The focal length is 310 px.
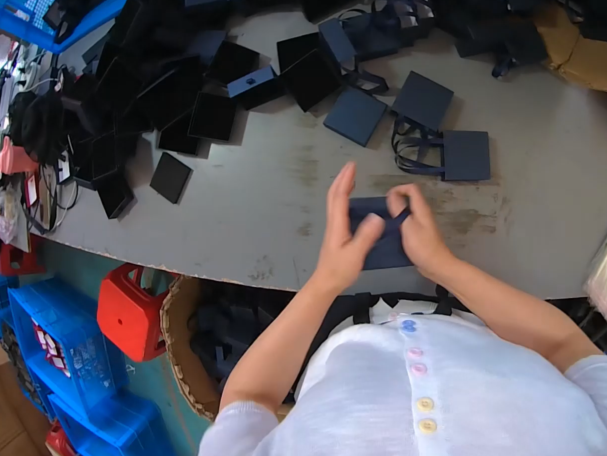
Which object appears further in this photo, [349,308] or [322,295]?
[349,308]

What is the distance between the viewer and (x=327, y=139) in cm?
55.9

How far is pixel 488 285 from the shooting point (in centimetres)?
32.2

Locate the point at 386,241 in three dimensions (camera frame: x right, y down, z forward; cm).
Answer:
(10.1, 1.7, 37.1)

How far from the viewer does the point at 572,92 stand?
1.436 feet

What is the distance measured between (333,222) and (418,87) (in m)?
0.322

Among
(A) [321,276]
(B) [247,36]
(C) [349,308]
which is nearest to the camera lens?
(A) [321,276]

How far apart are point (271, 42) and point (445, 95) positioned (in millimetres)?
357

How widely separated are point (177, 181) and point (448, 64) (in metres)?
0.608

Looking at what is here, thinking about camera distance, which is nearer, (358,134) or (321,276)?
(321,276)

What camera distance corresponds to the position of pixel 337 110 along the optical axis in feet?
1.725

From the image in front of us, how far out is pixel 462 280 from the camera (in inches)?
13.27

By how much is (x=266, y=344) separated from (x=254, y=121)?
1.362ft

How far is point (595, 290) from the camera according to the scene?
18.16 inches

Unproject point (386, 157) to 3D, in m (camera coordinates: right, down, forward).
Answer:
(0.150, -0.131, 0.547)

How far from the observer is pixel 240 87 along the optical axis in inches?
19.42

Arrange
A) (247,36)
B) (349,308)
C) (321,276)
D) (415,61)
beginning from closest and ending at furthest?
(321,276) < (349,308) < (415,61) < (247,36)

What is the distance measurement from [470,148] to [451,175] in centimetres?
6.1

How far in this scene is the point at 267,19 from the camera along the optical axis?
55.4cm

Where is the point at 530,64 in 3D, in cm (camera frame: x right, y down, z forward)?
(46.1, -35.3, 45.5)

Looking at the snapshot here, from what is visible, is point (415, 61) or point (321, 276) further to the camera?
point (415, 61)

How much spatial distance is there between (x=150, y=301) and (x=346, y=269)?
0.944 meters

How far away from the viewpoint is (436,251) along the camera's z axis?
33.9 cm
